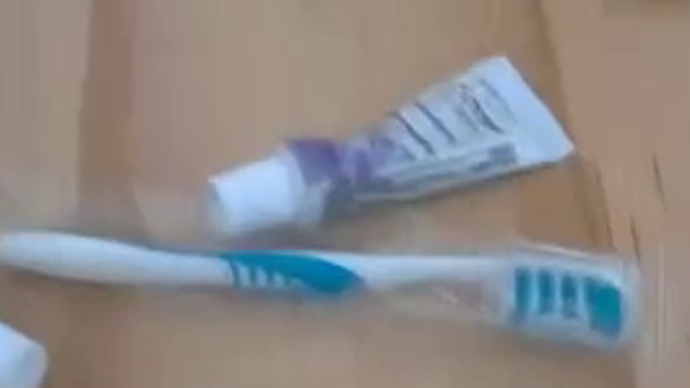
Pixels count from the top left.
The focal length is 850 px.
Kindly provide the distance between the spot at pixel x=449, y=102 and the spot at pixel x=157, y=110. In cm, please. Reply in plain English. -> About 8.1 cm apart.
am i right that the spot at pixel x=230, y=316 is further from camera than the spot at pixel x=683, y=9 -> no
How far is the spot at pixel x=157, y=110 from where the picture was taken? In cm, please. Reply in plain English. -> Looks like 23.9 cm.
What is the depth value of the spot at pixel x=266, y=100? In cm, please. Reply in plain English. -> I'd estimate 24.3 cm.
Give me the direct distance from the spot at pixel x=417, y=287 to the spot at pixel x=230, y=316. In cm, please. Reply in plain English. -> It comes to 4.8 cm.
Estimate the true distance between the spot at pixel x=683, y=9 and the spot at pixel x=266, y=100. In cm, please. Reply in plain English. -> The distance is about 13.1 cm.
